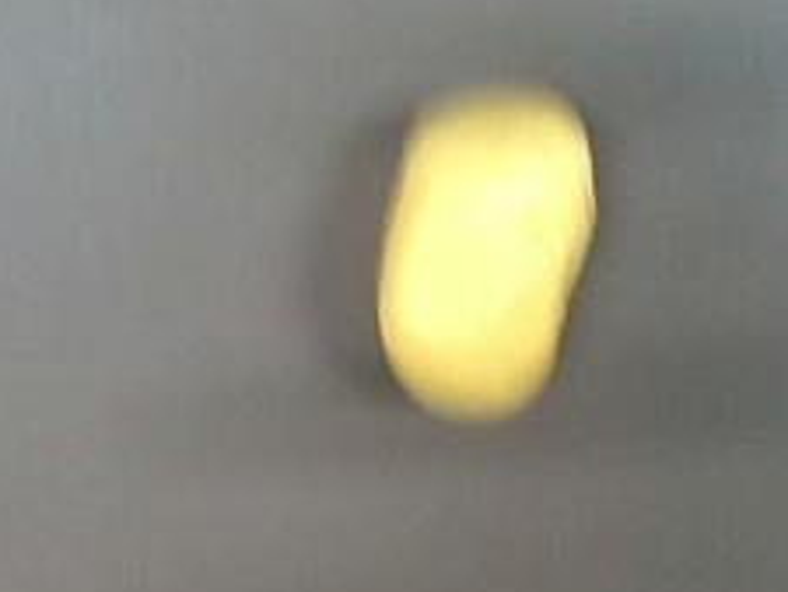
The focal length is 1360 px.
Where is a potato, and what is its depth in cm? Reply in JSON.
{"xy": [481, 250], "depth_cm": 37.3}
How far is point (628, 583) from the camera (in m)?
0.452
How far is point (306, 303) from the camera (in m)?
0.422
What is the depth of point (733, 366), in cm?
43.1
